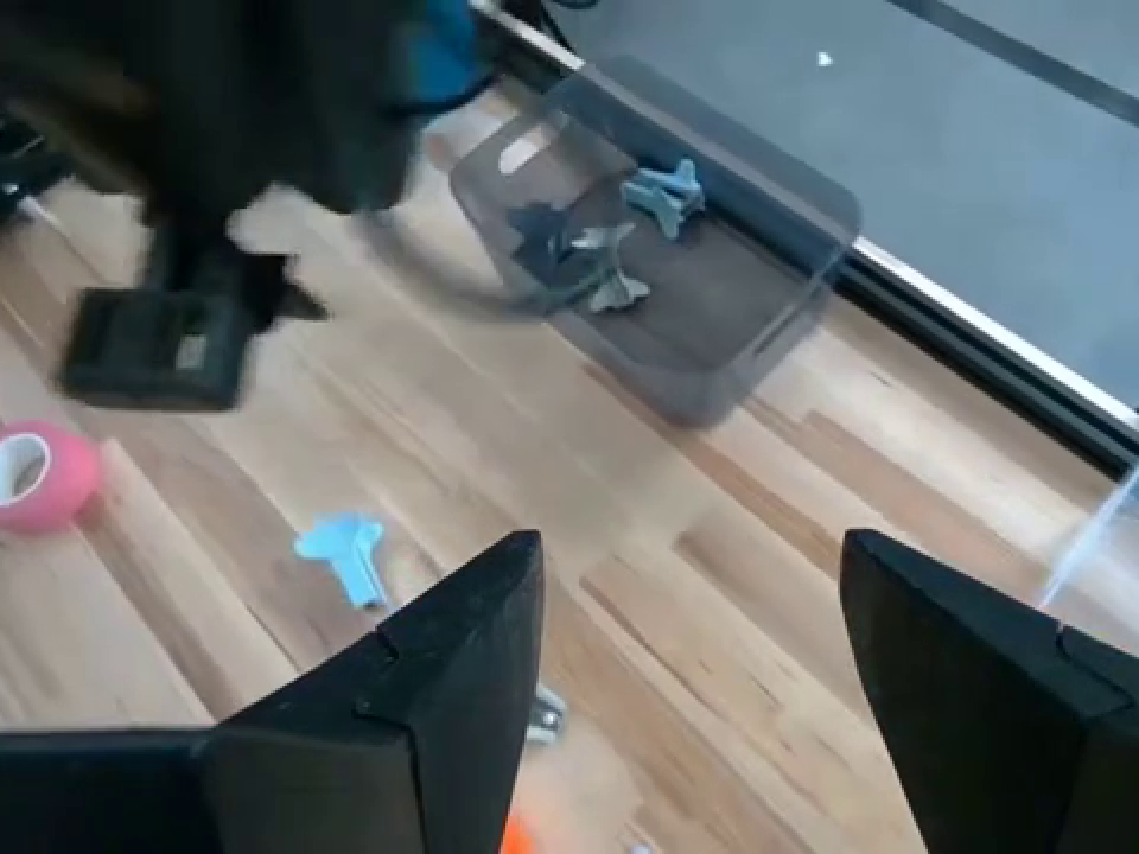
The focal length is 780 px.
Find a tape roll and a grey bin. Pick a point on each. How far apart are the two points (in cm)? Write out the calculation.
Tape roll: at (29, 485), depth: about 44.7 cm
Grey bin: at (694, 345), depth: about 46.0 cm
Difference in the image plane: about 39.8 cm
Depth difference = 46.0 - 44.7 = 1.3 cm
Total distance = sqrt(difference in the image plane^2 + depth difference^2) = sqrt(39.8^2 + 1.3^2) = 39.8 cm
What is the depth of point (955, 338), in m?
0.429
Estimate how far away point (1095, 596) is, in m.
0.379
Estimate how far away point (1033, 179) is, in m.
1.554
